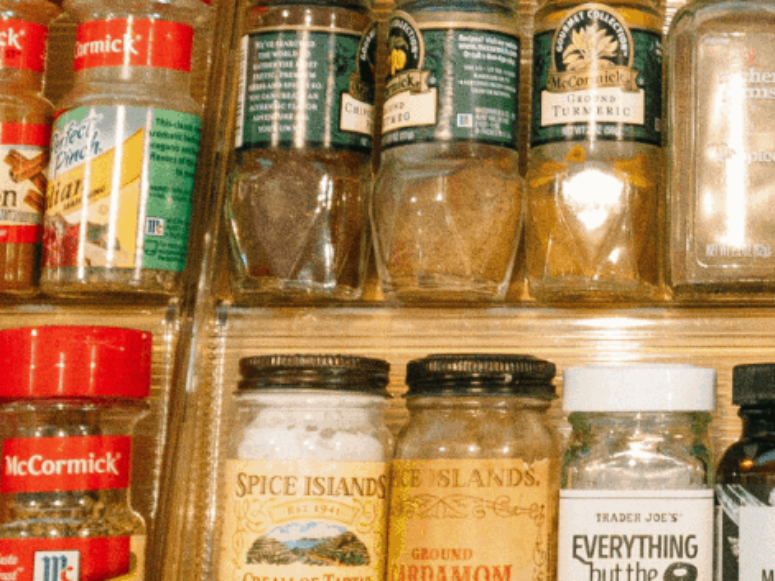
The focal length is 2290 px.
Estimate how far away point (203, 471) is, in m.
0.650
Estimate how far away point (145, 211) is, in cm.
63.9
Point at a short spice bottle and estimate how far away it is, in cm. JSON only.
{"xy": [63, 548], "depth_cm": 59.2}
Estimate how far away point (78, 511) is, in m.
0.601
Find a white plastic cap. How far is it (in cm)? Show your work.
Pixel: (639, 389)
Edge pixels: (565, 390), (714, 387)
Size in pixels = sqrt((714 - 565)**2 + (390 - 387)**2) = 149 px
Physical size ~ 3.9 cm
Depth = focal length * physical size / size in pixels = 2290 * 3.9 / 149 = 59.9 cm
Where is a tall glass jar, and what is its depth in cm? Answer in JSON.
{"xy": [450, 117], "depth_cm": 63.5}
